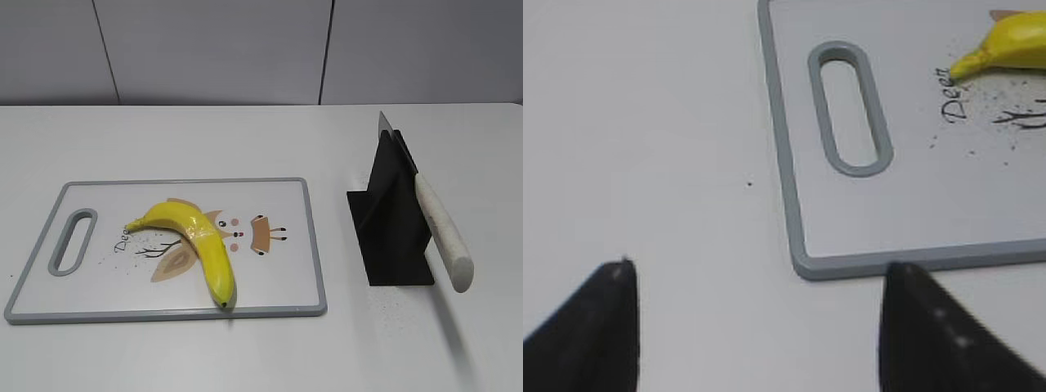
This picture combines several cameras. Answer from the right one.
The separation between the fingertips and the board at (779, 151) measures 12.1 in.
